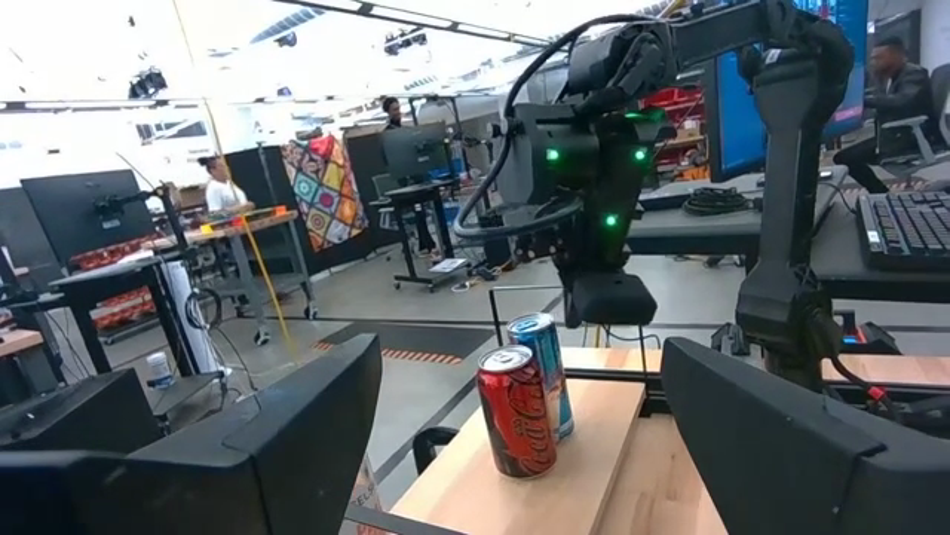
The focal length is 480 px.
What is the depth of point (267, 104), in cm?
544.5
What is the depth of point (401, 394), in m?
2.691
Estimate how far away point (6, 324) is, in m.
2.459
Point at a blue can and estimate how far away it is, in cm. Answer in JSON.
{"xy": [532, 329], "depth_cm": 50.2}
